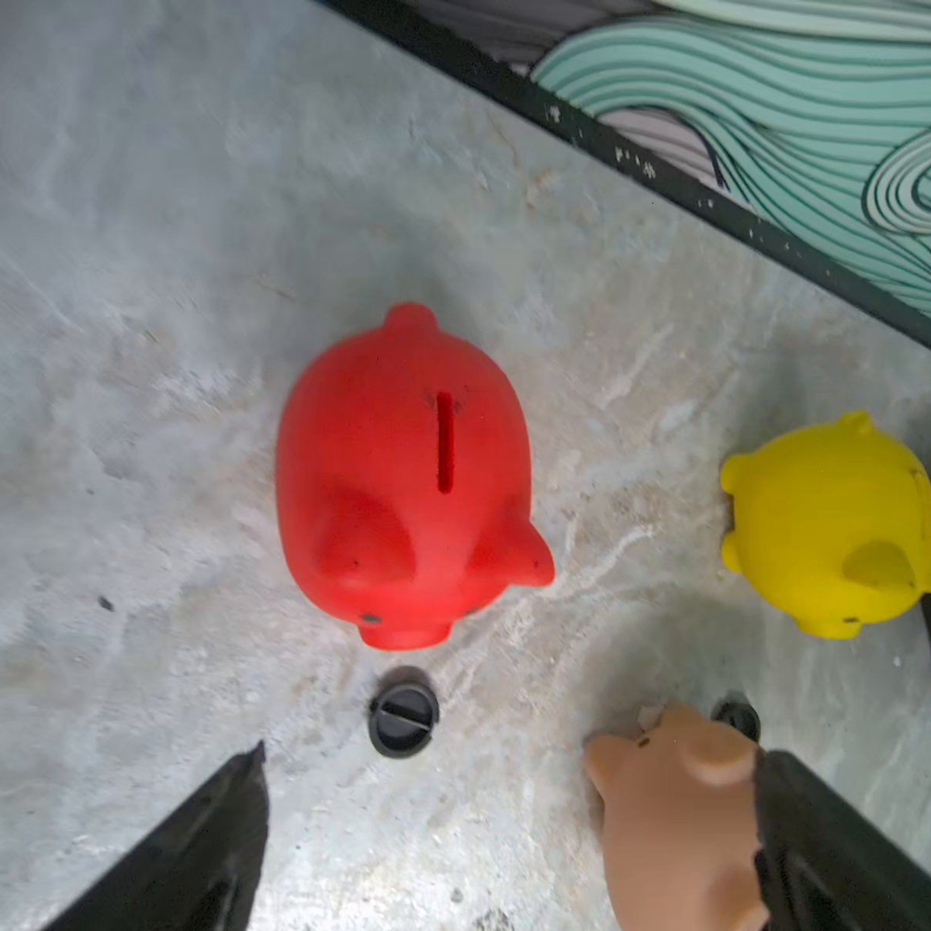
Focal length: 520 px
Input: Suppose a caption reads 'the peach piggy bank at (671, 780) appears on the right side of the yellow piggy bank at (832, 545)'. Is the caption in error?
Output: yes
Input: First claim: the yellow piggy bank at (832, 545) is not nearer the camera than the red piggy bank at (403, 444). Second claim: the red piggy bank at (403, 444) is not nearer the camera than the yellow piggy bank at (832, 545). Which is mistaken, the first claim or the second claim?
Output: the second claim
Input: In a frame centered on the red piggy bank at (403, 444) with image x pointing right, is the x coordinate of the yellow piggy bank at (832, 545) positive or negative?
Output: positive
Input: So that the arms' paths don't cross, which object should the left-hand arm in the image handle, the peach piggy bank at (671, 780) or the red piggy bank at (403, 444)?
Output: the red piggy bank
Input: Trimming the picture strip by strip from its top, does the red piggy bank at (403, 444) survive longer than the peach piggy bank at (671, 780)?
Output: no
Input: If the red piggy bank at (403, 444) and the yellow piggy bank at (832, 545) swapped places, would the red piggy bank at (403, 444) end up farther from the camera than it is now?
Output: yes
